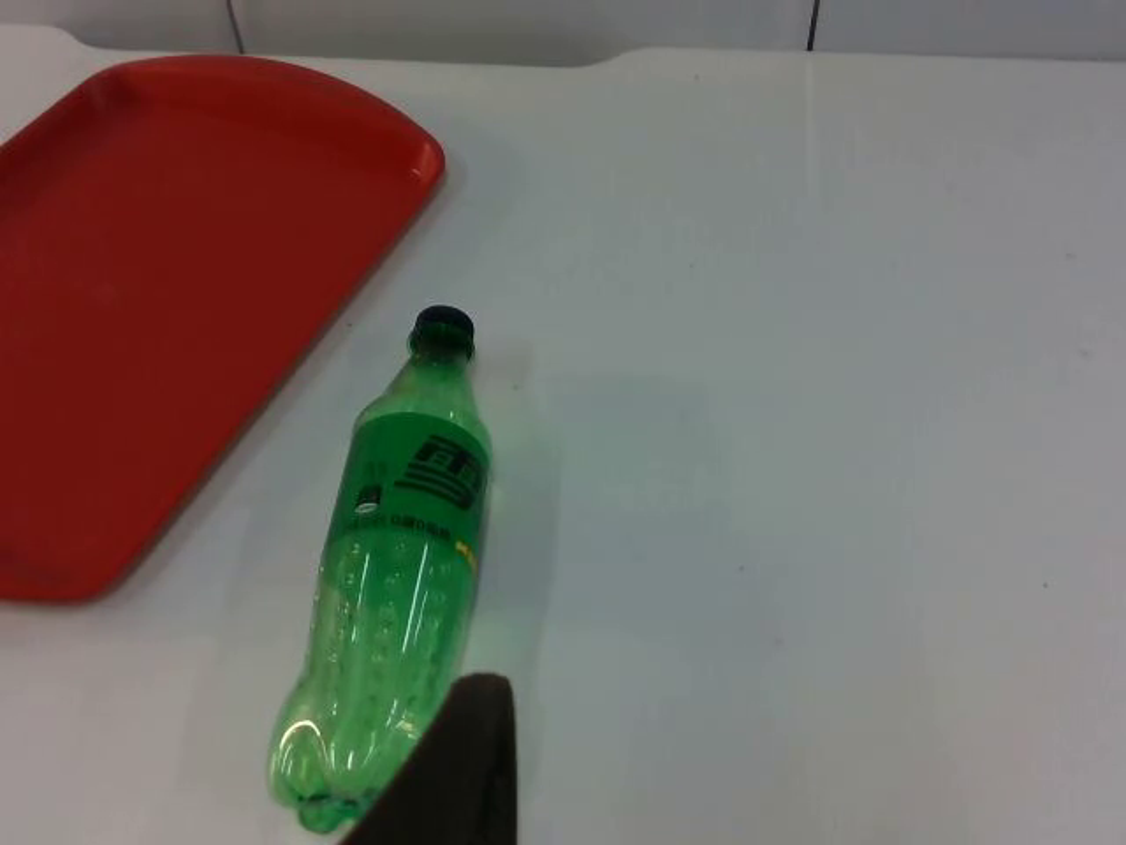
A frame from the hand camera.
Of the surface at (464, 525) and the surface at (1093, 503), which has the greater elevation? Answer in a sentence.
The surface at (464, 525) is higher.
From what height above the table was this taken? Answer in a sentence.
The camera is at 38.8 centimeters.
